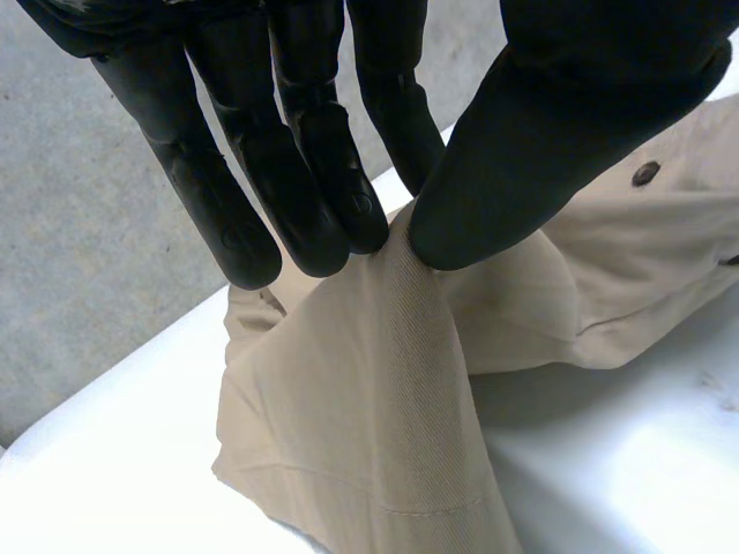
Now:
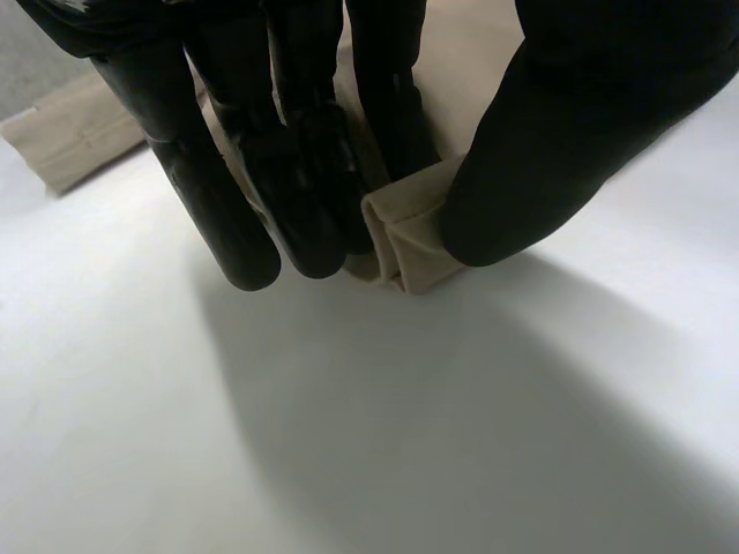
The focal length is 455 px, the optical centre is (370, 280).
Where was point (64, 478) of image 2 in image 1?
out of view
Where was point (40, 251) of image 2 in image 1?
[254, 523]
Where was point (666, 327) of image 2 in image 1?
out of view
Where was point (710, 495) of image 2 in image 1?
out of view
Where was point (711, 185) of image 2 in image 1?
out of view
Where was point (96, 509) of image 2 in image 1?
out of view
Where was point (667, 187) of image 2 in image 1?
out of view
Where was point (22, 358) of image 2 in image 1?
out of view
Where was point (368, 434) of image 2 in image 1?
out of view
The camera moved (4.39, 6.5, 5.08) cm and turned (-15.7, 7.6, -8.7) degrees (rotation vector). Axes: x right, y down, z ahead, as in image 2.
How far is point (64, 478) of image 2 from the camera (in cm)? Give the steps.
In image 1: out of view, so can't triangulate
Depth: about 11.4 cm
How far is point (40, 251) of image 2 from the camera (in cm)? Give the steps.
In image 1: (254, 523)
Lens distortion: small
Without the rotation = (254, 523) rotated by (15.7, -7.6, 8.7) degrees = (176, 365)
Shift in x = 176 - 40 = 136 px
Pixels from centre = 176 - 370 = -194 px
Depth = (focal length * move right - pixels from centre * move ahead) / shift = (455 * 4.39 - (-194) * 5.08) / 136 = (1997.45 - (-985.52)) / 136 = 2982.97 / 136 = 21.9 cm
